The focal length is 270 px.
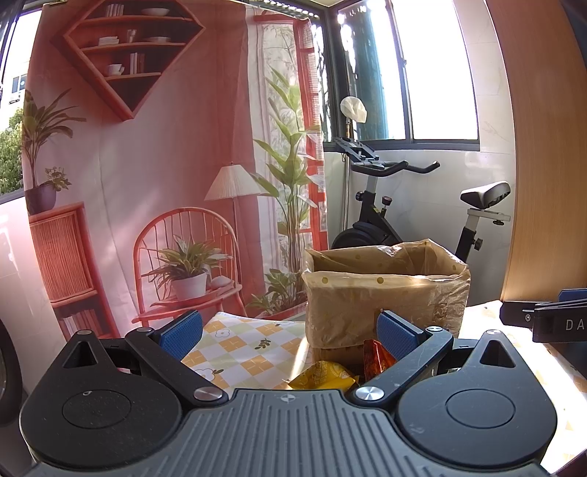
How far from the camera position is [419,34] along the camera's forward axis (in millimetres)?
1159

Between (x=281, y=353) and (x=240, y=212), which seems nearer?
(x=281, y=353)

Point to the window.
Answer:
[440, 70]

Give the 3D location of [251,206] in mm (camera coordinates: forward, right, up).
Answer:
(1046, -144, 162)

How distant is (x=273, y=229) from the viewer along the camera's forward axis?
1136mm

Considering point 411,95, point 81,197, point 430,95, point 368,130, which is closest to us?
point 81,197

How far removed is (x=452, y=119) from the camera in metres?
1.232

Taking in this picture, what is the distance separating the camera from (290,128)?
3.567 feet

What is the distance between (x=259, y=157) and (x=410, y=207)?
947 mm

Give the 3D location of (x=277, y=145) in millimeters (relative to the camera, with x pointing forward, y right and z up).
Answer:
(1066, -47, 419)

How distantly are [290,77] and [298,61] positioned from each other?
10.9 cm

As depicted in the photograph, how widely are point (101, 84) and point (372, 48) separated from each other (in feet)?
5.727

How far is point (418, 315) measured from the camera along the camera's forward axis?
0.421 m

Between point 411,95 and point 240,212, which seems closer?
point 240,212

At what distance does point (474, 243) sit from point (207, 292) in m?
1.106

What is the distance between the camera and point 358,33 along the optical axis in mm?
1533

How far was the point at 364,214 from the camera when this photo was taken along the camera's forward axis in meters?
1.433

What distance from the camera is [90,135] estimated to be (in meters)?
0.623
